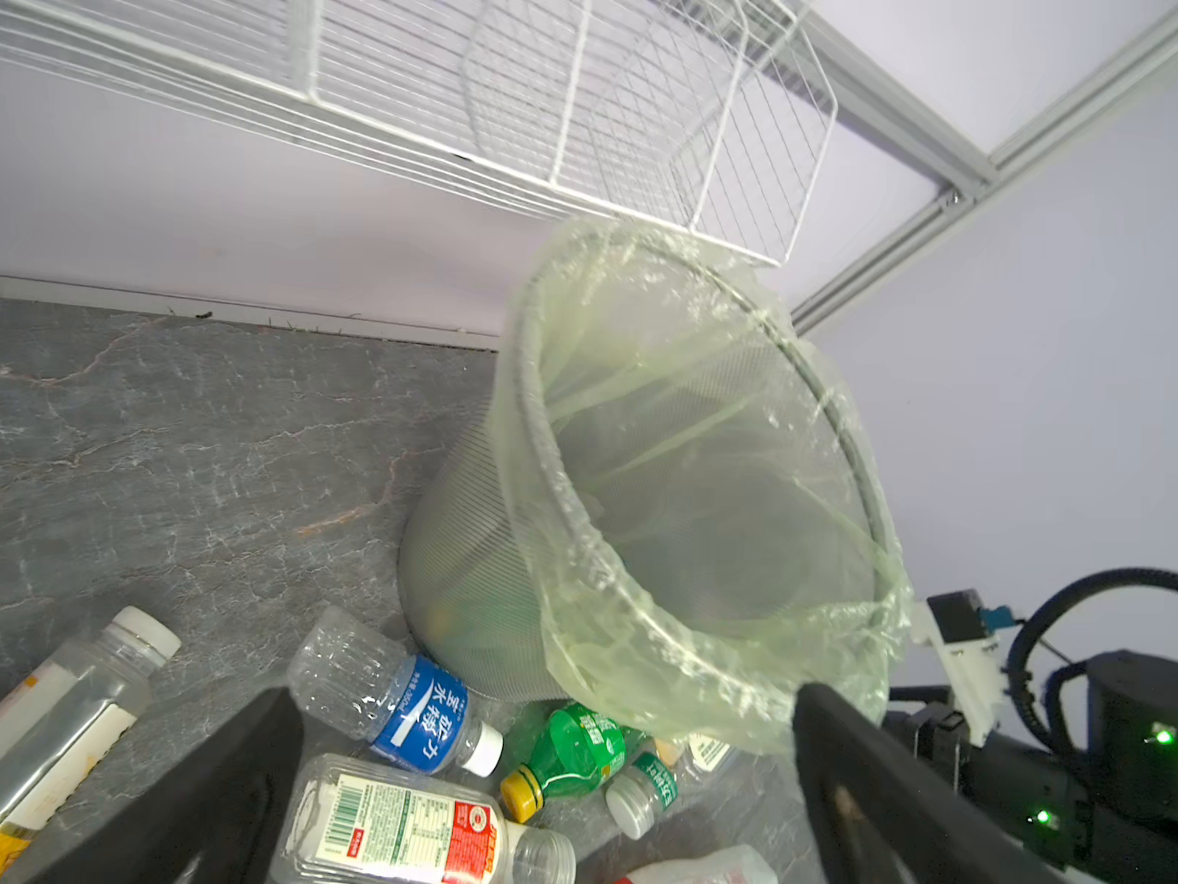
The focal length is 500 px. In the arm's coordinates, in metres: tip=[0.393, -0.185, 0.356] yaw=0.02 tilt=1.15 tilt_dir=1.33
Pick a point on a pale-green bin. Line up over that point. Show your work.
Pale-green bin: at (662, 458)
Going straight down, the gripper lands at: (293, 784)
Gap right in the image ≈ 0.220 m
Gap up in the image ≈ 0.217 m
Image right, in the arm's axes = (cos(yaw), sin(yaw)) = (cos(0.02), sin(0.02)) = (1.000, 0.020)
Image up, in the arm's axes = (-sin(yaw), cos(yaw)) = (-0.020, 1.000)
Move = gap right × image right + gap up × image up = 0.220 × (1.000, 0.020) + 0.217 × (-0.020, 1.000) = (0.216, 0.221) m
New position = tip + move = (0.393, -0.185) + (0.216, 0.221) = (0.609, 0.036) m
Length of the move = √(0.216² + 0.221²) = 0.309 m
Lined up before moving (within 0.02 m)? 0.309 ≥ 0.02, so no
